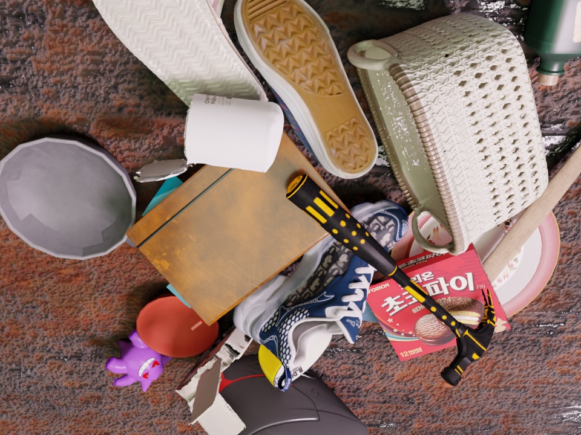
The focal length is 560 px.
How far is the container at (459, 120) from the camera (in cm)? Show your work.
Edge pixels: (421, 24), (495, 226)
True span across the view ≈ 23.4 cm
Span in pixels = √((495 − 421)² + (226 − 24)²) = 215 px
Depth = focal length × true span / span in pixels = 560 × 23.4 / 215 = 60.9 cm
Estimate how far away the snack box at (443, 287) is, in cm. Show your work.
Edge pixels: (377, 320), (490, 283)
True span across the view ≈ 16.0 cm
Span in pixels = √((490 − 377)² + (320 − 283)²) = 119 px
Depth = focal length × true span / span in pixels = 560 × 16.0 / 119 = 75.3 cm
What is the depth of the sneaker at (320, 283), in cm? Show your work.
Edge pixels: (253, 340), (405, 212)
True span across the view ≈ 25.3 cm
Span in pixels = √((405 − 253)² + (340 − 212)²) = 199 px
Depth = focal length × true span / span in pixels = 560 × 25.3 / 199 = 71.2 cm
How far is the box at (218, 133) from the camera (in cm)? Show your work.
Edge pixels: (135, 173), (274, 161)
True span across the view ≈ 15.5 cm
Span in pixels = √((274 − 135)² + (173 − 161)²) = 140 px
Depth = focal length × true span / span in pixels = 560 × 15.5 / 140 = 62.0 cm
